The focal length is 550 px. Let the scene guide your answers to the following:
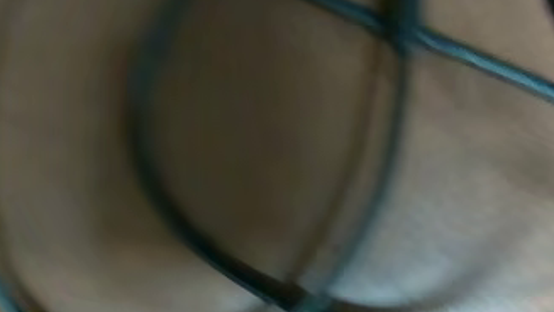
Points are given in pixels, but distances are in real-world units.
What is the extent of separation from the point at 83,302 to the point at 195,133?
0.191 ft

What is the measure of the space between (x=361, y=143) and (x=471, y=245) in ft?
0.14

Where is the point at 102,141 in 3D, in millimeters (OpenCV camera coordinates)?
(-50, -4, 154)

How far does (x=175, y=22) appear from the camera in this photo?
0.15 metres

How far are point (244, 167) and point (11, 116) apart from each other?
0.226ft

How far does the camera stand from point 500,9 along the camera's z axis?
0.16 metres

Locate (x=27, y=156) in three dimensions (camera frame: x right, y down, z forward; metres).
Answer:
(-0.072, 0.000, 0.153)

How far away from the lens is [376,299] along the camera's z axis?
155 mm

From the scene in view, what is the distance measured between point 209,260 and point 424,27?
88 millimetres

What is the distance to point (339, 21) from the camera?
15.6cm

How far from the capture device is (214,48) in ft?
0.51

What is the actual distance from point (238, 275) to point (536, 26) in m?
0.11

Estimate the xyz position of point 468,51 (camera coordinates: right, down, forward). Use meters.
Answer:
(0.052, -0.029, 0.156)

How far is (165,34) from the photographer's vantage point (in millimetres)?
155

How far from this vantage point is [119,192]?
0.504 ft

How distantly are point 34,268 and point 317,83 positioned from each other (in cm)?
9.6

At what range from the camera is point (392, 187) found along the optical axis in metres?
0.15

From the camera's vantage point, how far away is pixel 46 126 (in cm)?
15.4
